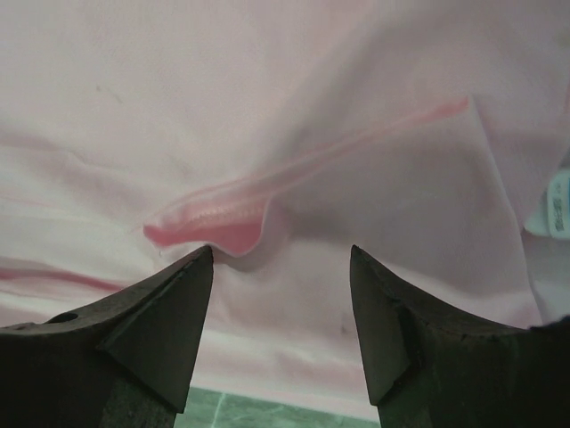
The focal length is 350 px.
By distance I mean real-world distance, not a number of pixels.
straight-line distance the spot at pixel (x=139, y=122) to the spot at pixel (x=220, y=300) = 0.101 metres.
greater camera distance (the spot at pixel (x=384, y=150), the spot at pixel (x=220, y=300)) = The spot at pixel (x=220, y=300).
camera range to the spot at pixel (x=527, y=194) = 0.133 metres.
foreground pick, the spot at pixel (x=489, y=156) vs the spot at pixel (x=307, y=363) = The spot at pixel (x=489, y=156).
